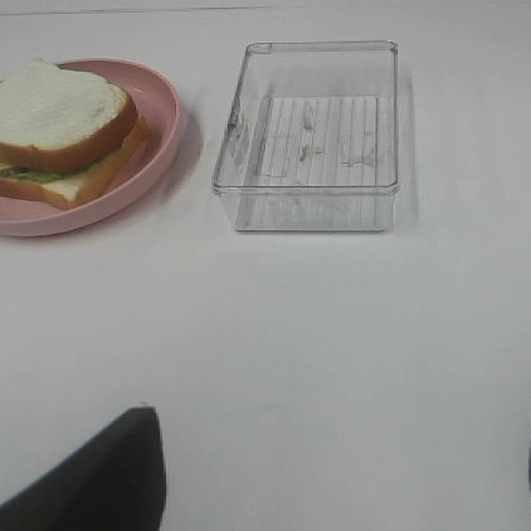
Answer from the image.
left or right to line up w/ the crust at (64, 160)? Answer: left
The crust at (64, 160) — how far ahead of the fingertips along the approach axis, in cm? Digits only. Answer: 37.4
